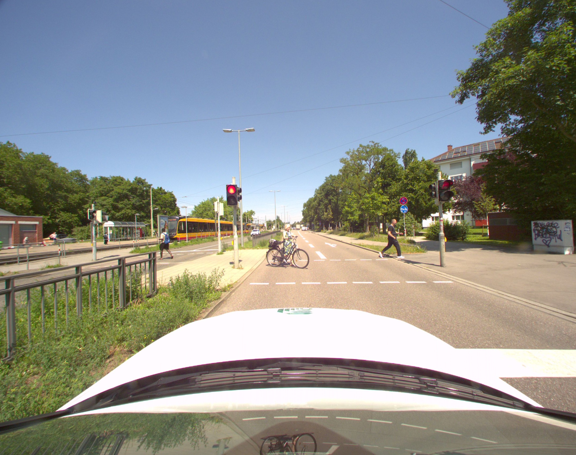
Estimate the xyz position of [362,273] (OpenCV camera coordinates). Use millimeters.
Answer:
(2273, 1489, 6933)

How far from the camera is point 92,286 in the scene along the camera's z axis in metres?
3.80

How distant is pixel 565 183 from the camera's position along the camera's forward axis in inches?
398

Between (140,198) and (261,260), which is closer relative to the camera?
(261,260)

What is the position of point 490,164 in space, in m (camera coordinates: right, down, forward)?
(11.27, -3.49, 12.27)

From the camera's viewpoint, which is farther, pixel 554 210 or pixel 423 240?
pixel 423 240

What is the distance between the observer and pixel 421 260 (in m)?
9.04

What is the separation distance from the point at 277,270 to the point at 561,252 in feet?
38.4

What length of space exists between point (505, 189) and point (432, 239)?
661 centimetres

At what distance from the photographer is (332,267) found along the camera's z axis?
7.98m

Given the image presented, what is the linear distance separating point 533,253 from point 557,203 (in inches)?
118

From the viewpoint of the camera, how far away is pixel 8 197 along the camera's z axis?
42615mm

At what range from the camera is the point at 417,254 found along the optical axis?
10297 millimetres

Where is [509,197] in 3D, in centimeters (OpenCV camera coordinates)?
(1155, -149, 1143)

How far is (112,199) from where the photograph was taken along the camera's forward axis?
4940 cm

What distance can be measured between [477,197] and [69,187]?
308 ft

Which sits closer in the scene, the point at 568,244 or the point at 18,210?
the point at 568,244

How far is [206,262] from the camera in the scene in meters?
9.16

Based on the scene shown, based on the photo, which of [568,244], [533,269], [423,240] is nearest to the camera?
[533,269]

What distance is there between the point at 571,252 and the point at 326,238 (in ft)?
70.8

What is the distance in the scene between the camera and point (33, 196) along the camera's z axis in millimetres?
51322

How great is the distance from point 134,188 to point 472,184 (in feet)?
221

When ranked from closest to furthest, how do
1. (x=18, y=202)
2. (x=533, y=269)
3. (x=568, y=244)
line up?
1. (x=533, y=269)
2. (x=568, y=244)
3. (x=18, y=202)
